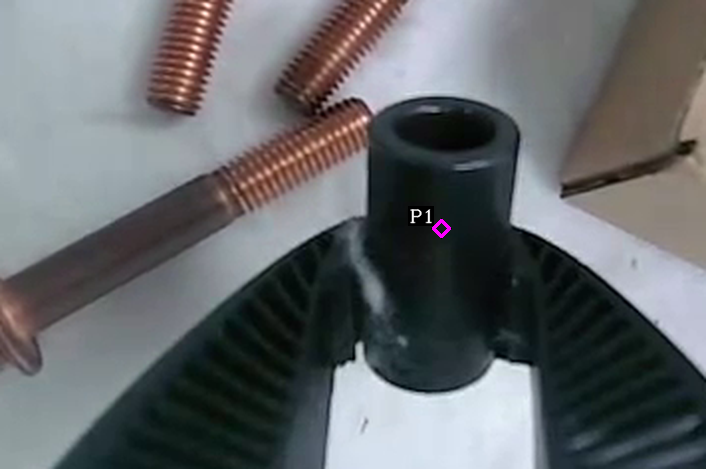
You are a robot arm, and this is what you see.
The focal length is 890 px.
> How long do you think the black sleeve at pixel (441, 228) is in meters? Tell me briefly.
I'd put the black sleeve at pixel (441, 228) at 0.043 m.
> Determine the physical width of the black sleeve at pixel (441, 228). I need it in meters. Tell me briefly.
Something like 0.022 m.
